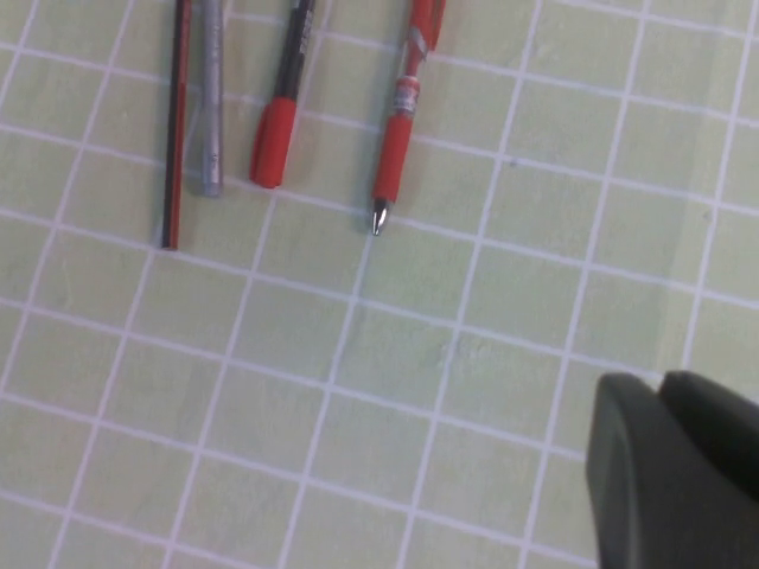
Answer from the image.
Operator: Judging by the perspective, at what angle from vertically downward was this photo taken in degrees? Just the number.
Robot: 11
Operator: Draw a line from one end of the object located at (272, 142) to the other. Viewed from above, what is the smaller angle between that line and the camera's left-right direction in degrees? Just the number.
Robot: 79
